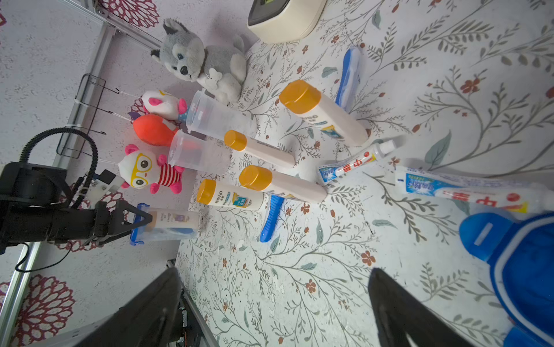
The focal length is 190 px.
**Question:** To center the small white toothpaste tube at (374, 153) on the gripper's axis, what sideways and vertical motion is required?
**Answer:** right: 10.9 cm; up: 0.6 cm

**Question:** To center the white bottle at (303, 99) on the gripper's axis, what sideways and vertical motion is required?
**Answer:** right: 2.4 cm; up: 6.3 cm

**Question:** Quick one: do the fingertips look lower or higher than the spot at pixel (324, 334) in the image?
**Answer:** higher

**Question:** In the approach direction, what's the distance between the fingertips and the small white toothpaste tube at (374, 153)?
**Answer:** ~13.9 cm

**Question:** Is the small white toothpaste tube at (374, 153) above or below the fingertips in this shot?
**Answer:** above

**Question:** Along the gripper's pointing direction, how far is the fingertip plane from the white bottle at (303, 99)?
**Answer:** ~12.3 cm

